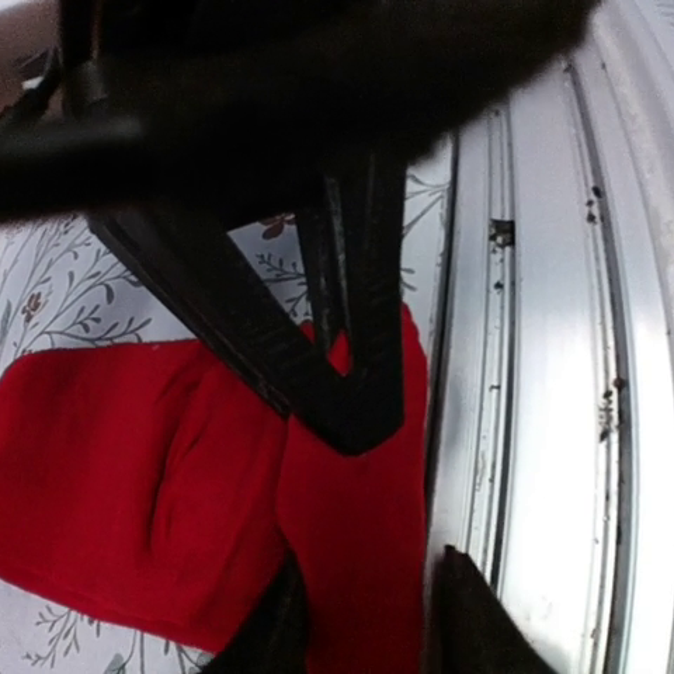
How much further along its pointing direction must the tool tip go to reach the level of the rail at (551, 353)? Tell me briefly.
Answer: 0.040 metres.
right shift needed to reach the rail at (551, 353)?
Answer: Yes
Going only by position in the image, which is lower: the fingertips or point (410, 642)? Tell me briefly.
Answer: Point (410, 642) is lower in the image.
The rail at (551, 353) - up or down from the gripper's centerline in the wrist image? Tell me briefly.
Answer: Shift up.
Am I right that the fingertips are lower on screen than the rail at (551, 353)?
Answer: Yes.
